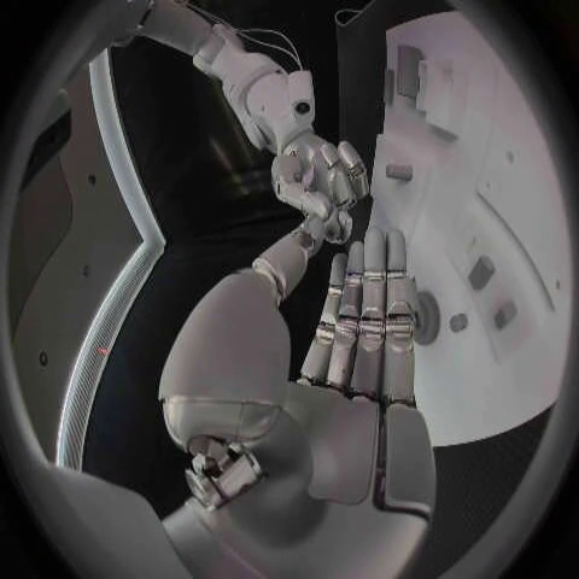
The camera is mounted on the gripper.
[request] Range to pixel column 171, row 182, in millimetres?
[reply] I'd say 1049 mm.
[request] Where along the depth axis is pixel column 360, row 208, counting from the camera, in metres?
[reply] Somewhere near 0.406 m.
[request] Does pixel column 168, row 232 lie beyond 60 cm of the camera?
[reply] Yes.
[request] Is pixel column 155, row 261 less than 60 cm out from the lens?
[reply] No.
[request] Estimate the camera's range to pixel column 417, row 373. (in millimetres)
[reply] Somewhere near 196 mm.
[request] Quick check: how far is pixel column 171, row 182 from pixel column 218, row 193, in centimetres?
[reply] That's roughly 43.8 cm.
